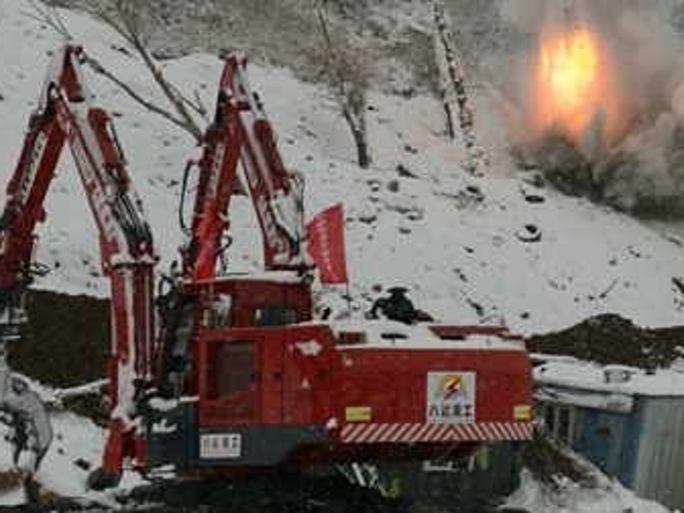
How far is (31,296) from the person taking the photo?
91.7 ft

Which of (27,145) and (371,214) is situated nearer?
(27,145)

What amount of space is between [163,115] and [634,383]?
15784mm

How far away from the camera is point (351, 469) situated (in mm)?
17279

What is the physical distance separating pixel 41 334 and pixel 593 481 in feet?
27.2

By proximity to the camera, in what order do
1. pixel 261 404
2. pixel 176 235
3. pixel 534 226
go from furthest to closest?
pixel 534 226 → pixel 176 235 → pixel 261 404

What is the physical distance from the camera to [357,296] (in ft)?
111

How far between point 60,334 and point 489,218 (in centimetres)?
1617

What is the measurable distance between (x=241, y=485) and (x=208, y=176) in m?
3.31

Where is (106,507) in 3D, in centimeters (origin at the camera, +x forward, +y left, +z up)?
(1809, 230, -246)

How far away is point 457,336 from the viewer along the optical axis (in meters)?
17.4

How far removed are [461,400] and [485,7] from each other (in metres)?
41.9

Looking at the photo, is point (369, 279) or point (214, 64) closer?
point (369, 279)

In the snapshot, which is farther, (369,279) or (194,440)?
(369,279)

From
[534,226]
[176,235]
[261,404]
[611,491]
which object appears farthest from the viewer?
[534,226]

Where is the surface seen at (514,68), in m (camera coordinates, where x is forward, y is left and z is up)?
(49.60, -4.73, 5.18)

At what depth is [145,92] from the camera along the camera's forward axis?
1672 inches

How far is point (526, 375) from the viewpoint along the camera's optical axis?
58.4ft

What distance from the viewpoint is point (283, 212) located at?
1814 cm

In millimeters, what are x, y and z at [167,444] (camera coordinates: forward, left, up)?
(17747, 1673, -1814)

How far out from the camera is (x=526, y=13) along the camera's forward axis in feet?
158

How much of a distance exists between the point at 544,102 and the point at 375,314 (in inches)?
1152

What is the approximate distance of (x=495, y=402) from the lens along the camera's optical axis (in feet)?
57.2
